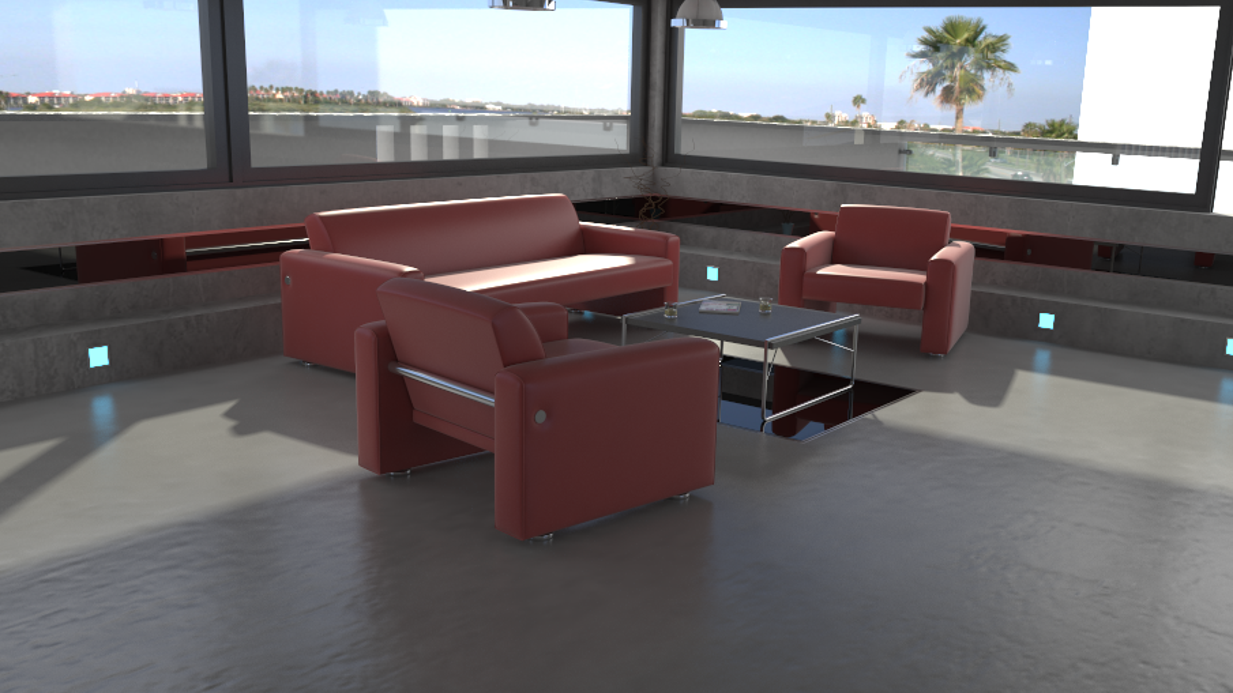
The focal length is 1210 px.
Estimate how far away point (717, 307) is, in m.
7.090
